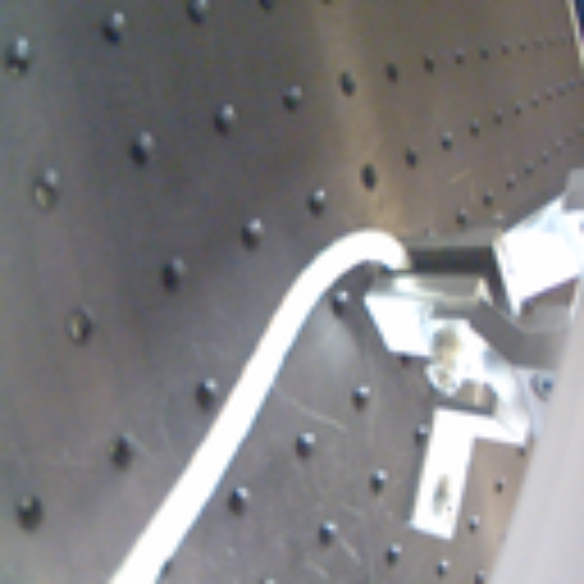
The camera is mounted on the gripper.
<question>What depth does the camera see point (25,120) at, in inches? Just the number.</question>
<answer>3.7</answer>
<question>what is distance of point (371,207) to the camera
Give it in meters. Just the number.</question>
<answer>0.156</answer>
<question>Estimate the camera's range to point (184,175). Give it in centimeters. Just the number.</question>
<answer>11.7</answer>
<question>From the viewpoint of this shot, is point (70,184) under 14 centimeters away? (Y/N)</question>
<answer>Y</answer>
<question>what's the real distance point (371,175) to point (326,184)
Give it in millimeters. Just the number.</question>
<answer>22</answer>
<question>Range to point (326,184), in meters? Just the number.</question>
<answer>0.144</answer>
